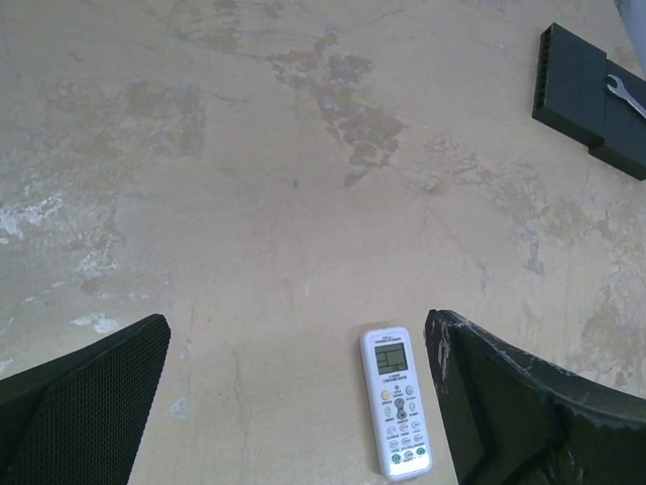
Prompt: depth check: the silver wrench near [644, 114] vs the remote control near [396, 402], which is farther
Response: My answer is the silver wrench.

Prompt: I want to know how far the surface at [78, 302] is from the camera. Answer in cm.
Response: About 35.2 cm from the camera.

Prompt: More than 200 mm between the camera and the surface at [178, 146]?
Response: yes

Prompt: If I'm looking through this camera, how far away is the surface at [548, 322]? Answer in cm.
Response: The depth is 49.8 cm.

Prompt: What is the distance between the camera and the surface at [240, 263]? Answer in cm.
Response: Approximately 40.4 cm.

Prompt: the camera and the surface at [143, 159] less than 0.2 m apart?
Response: no

